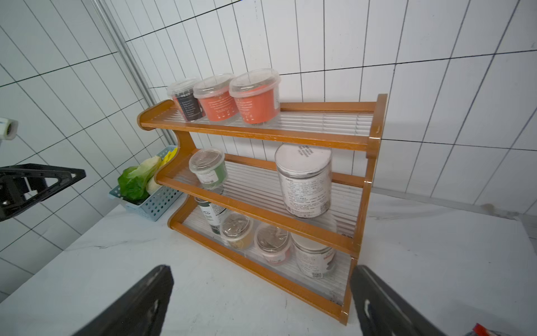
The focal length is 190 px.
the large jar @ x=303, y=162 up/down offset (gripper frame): 0.025 meters down.
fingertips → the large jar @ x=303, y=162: 0.191 meters.
